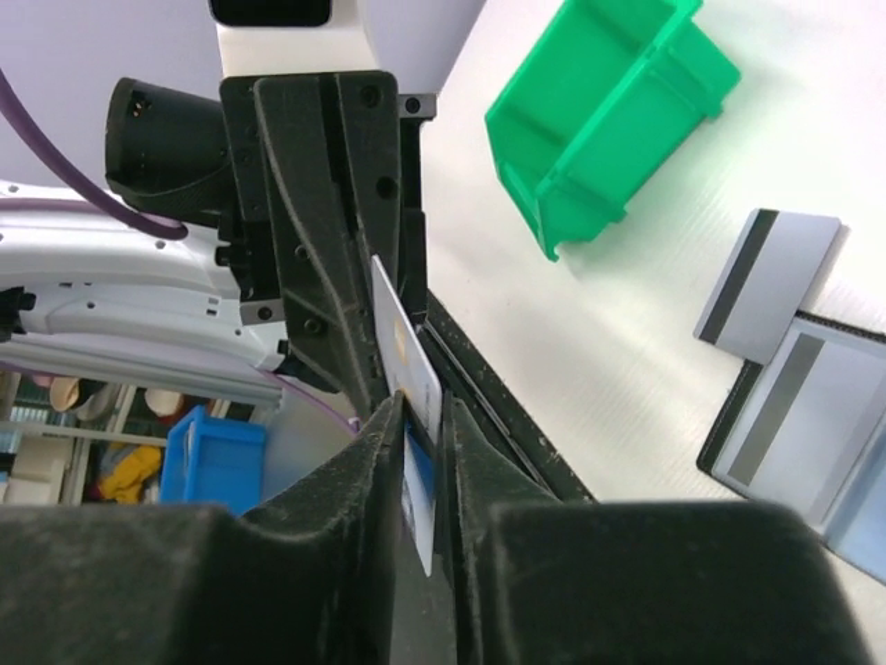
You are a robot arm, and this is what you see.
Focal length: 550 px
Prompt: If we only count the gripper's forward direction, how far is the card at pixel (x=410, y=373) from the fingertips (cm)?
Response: 0.5 centimeters.

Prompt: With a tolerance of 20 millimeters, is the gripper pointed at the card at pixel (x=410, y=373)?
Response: Yes.

